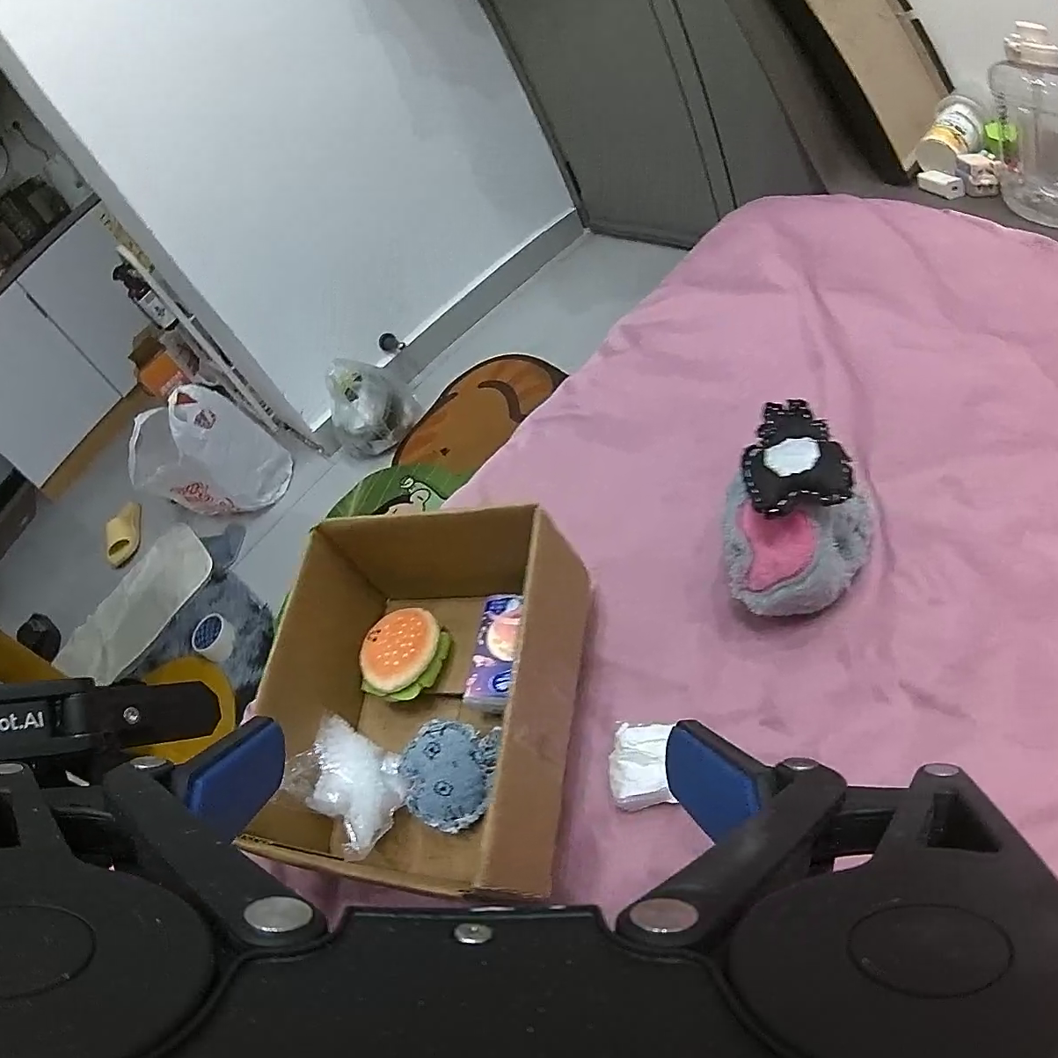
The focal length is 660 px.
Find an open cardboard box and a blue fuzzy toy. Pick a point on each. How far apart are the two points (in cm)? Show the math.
Open cardboard box: at (563, 603), depth ≈ 33.6 cm
Blue fuzzy toy: at (448, 775), depth ≈ 34.3 cm
Gap in the image plane ≈ 11.1 cm
Depth gap = 34.3 - 33.6 = 0.7 cm
Straight-line distance = sqrt(gap in the image plane^2 + depth gap^2) = sqrt(11.1^2 + 0.7^2) = 11.1 cm
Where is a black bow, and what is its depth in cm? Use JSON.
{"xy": [829, 482], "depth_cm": 26.1}
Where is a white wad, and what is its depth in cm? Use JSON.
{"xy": [639, 765], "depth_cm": 30.6}
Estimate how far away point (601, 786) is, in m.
0.33
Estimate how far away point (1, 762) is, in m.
0.12
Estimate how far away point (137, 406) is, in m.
2.09
